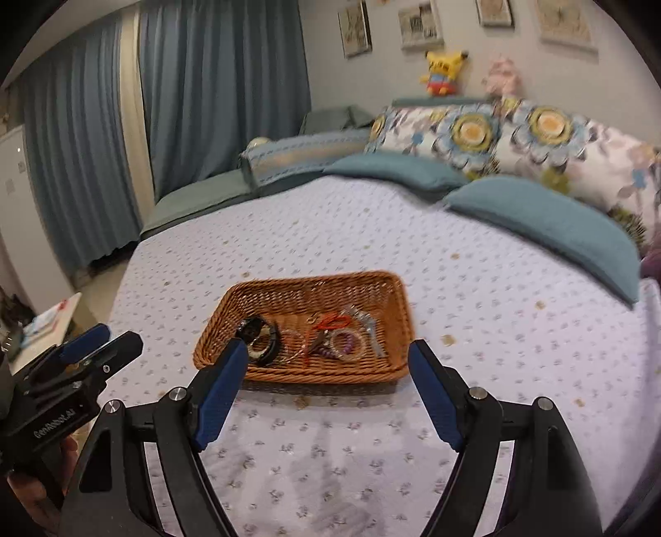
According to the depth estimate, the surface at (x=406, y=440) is 22.6 centimeters from the camera.
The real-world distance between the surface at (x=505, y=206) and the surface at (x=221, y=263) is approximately 75.7 centimeters.
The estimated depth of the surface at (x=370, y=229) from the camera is 69.0 centimeters.
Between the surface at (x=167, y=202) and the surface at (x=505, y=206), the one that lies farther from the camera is the surface at (x=167, y=202).
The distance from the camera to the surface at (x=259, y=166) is 107.3 centimeters.
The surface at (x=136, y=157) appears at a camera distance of 144.5 centimeters.
